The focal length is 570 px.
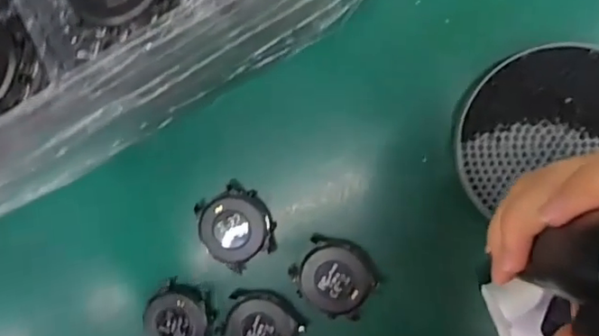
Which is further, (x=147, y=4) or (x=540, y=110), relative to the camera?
(x=540, y=110)

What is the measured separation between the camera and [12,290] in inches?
21.40

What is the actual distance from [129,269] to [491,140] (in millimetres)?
411

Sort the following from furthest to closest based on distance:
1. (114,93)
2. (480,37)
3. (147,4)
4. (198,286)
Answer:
(480,37) → (198,286) → (114,93) → (147,4)

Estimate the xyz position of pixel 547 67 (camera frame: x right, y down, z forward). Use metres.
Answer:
(0.140, -0.057, 0.321)

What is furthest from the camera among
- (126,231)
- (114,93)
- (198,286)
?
(126,231)

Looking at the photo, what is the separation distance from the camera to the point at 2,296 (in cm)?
53.6

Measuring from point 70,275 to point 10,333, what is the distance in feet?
0.238

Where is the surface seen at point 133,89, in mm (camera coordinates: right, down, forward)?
(-78, -37, 271)

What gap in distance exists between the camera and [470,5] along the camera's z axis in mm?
441

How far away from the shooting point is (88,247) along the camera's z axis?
0.586 metres

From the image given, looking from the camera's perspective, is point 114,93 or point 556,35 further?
point 556,35

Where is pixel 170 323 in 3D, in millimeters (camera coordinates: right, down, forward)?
(-83, 101, 375)

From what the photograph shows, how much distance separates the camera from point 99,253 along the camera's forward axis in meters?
0.590

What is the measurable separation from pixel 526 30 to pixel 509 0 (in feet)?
0.084

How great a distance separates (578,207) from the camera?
0.620ft

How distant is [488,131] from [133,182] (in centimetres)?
39.1

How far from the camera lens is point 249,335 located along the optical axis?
0.368 m

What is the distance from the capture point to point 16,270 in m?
0.546

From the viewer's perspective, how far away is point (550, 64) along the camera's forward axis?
32.0 cm

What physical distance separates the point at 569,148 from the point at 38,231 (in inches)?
18.48

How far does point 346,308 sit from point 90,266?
33.5 centimetres

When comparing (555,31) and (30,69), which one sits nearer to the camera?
(30,69)
